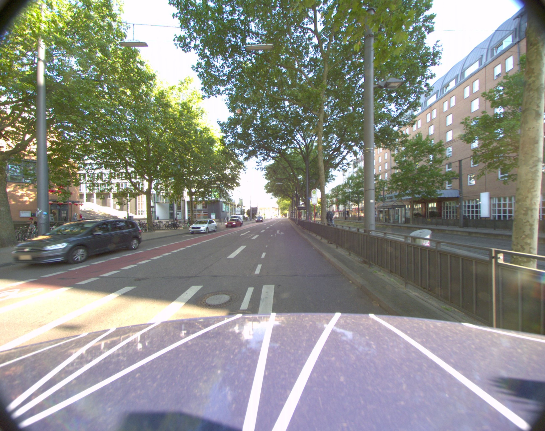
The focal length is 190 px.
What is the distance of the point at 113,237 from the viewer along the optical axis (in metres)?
8.60

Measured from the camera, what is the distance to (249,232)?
20555 mm

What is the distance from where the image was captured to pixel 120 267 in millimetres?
6895

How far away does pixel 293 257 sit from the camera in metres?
7.68

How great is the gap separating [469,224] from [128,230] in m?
25.9

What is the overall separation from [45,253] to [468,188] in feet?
148

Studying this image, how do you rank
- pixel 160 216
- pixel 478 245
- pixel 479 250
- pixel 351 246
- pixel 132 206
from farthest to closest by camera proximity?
1. pixel 160 216
2. pixel 132 206
3. pixel 478 245
4. pixel 479 250
5. pixel 351 246

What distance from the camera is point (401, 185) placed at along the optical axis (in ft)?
79.9

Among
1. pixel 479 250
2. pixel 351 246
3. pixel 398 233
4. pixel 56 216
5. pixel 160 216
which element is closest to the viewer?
pixel 351 246

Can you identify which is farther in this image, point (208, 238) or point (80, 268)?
point (208, 238)

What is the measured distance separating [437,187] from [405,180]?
3716 millimetres

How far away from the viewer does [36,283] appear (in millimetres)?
5323

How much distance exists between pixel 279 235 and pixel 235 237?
3.70 meters

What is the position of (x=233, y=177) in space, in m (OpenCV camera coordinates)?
(-6.53, -6.52, 31.28)

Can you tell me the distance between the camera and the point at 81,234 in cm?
871

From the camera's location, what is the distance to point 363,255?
17.0 ft

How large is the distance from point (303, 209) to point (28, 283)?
24.5 meters

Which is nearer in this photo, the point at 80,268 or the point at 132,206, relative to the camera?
the point at 80,268

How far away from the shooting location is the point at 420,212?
40570mm

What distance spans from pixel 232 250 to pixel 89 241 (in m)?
5.66

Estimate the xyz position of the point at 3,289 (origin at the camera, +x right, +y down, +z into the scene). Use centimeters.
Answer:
(-698, 186, 495)

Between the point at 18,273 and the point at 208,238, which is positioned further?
the point at 208,238

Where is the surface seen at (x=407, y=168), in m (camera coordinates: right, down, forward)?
(15.27, -5.54, 21.81)
